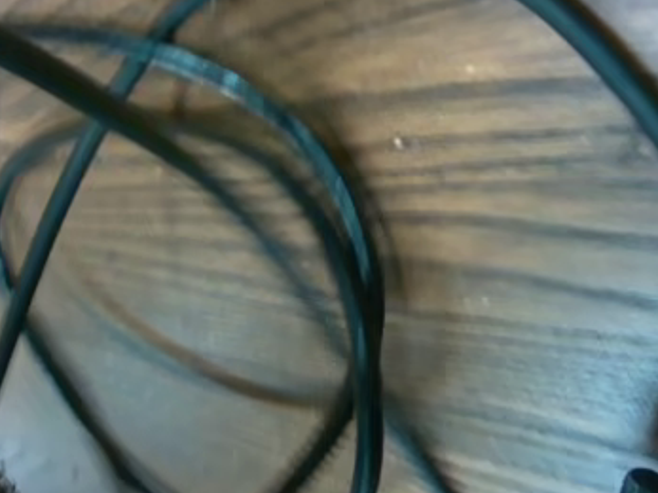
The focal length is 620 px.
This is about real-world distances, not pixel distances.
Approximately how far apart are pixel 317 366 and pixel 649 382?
0.237ft

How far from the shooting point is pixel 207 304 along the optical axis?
0.162 m

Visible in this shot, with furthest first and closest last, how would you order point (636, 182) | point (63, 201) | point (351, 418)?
point (63, 201) → point (351, 418) → point (636, 182)

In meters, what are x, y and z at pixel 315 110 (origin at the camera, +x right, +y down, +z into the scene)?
(-0.003, -0.025, 0.115)

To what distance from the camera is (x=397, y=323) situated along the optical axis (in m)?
0.124

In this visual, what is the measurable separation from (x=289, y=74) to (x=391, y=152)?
0.082ft

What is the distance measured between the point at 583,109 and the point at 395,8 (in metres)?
0.033

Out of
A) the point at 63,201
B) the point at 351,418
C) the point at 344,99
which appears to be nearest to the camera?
the point at 344,99

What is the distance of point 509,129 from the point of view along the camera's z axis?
94mm

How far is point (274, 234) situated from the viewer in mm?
135

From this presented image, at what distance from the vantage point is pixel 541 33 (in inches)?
3.38

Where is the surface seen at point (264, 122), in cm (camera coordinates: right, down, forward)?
(-1.3, -2.5, 12.4)

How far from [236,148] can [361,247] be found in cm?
3.5

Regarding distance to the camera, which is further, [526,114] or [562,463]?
[562,463]

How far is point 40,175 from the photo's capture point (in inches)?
7.44

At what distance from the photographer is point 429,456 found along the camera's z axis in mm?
133

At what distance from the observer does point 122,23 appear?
13.8cm

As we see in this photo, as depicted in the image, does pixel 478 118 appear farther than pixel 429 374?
No

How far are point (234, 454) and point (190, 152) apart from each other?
0.316 ft

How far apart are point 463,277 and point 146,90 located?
8.4cm

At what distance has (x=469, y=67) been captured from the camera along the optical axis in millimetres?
94

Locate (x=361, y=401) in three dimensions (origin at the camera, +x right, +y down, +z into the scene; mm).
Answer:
(7, 35, 138)
